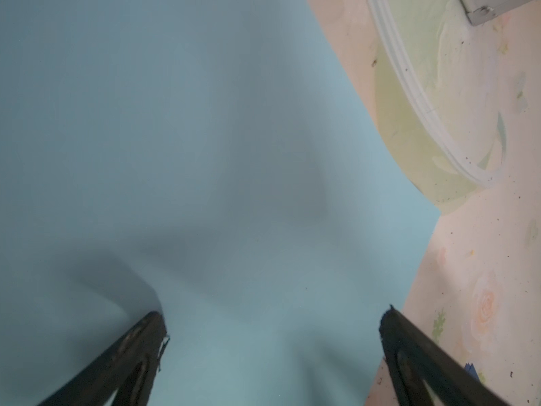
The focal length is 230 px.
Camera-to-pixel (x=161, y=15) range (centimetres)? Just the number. 8.6
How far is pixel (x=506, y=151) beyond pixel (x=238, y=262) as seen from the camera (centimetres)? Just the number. 13.5
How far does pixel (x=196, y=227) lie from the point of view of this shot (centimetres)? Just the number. 10.2
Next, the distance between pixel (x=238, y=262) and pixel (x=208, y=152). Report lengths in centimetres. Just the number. 5.1
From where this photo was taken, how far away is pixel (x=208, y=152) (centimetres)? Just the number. 10.0
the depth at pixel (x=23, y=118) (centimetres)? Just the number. 7.4
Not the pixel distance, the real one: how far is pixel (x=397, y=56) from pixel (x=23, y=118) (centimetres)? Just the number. 19.3
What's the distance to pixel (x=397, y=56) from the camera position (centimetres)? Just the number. 14.9
